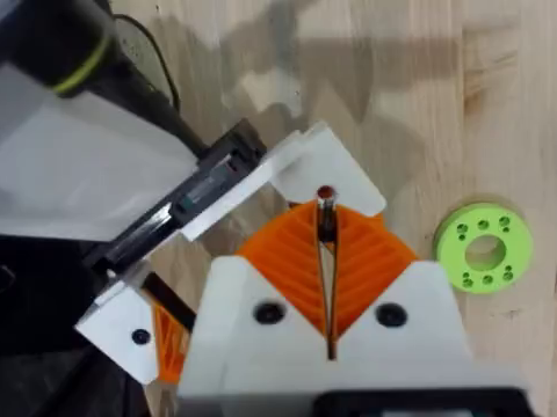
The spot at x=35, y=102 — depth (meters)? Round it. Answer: Estimated at 0.12 m.
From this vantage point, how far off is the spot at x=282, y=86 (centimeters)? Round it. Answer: Estimated at 37 cm.
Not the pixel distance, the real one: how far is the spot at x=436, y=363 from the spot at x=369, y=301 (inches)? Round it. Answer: Roughly 1 in.
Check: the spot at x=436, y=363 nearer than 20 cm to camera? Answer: yes
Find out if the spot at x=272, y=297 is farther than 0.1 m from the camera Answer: yes
